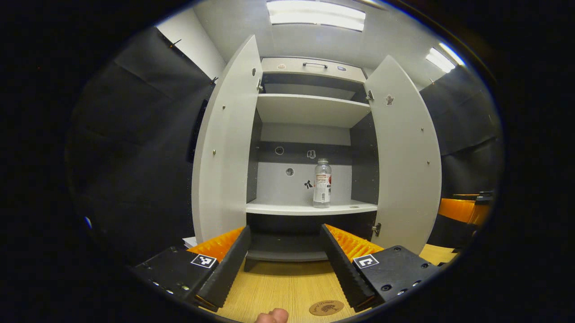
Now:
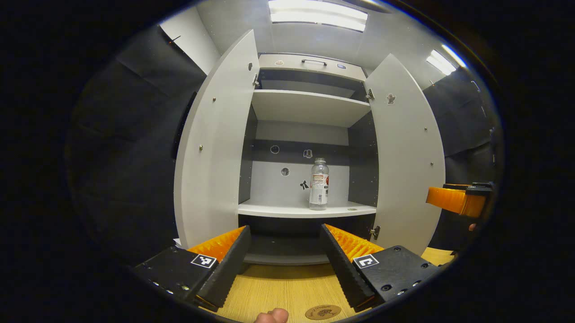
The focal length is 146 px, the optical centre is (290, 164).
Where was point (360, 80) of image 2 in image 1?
[360, 81]
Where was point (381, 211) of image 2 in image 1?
[381, 209]
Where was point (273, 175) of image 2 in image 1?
[278, 175]
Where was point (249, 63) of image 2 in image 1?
[253, 69]
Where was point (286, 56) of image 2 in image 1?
[287, 59]
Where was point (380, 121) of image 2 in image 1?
[379, 122]
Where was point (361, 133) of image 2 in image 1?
[362, 133]
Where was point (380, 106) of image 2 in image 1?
[380, 107]
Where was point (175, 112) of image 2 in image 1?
[181, 115]
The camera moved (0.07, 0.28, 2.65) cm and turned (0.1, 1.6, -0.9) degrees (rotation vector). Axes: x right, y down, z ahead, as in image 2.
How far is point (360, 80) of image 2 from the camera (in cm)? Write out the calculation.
Same point in image 1: (360, 81)
Lens distortion: too large to triangulate
Depth by eye ≈ 47.9 cm
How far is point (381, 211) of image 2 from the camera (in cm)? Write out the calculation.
Same point in image 1: (381, 209)
Lens distortion: too large to triangulate
Depth by eye ≈ 39.0 cm
